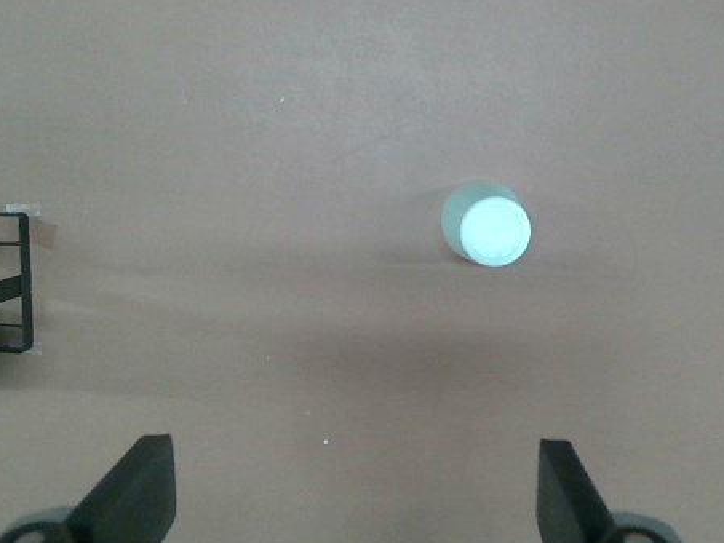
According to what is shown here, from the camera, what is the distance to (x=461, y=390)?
600 millimetres

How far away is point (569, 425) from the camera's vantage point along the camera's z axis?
0.601 meters

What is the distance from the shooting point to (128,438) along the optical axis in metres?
0.627

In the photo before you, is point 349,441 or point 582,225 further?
point 349,441

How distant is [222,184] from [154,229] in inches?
3.05

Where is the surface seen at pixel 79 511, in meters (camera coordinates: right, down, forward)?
(-0.053, 0.045, 0.123)

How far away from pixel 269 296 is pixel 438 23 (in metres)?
0.295

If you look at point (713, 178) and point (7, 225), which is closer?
point (713, 178)

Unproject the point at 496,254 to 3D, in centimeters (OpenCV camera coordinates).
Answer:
(10.8, -1.4, 49.0)

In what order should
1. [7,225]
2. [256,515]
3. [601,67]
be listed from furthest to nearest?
[256,515]
[7,225]
[601,67]

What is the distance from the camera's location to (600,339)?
22.98 inches

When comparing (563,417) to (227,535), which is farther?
(227,535)

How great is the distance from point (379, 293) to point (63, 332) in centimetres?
30.4

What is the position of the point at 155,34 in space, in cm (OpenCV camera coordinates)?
(-18.4, -21.3, 55.2)

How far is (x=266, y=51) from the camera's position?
0.550 metres

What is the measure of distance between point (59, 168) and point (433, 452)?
44.3 centimetres

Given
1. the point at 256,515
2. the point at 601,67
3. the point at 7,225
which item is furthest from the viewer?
the point at 256,515

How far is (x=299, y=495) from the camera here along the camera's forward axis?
0.629m

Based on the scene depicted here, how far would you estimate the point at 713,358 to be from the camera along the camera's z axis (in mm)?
581

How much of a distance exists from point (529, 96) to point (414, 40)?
0.116 m

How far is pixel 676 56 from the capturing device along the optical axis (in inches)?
20.83

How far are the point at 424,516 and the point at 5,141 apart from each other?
534mm

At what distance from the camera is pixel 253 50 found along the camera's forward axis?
550 millimetres
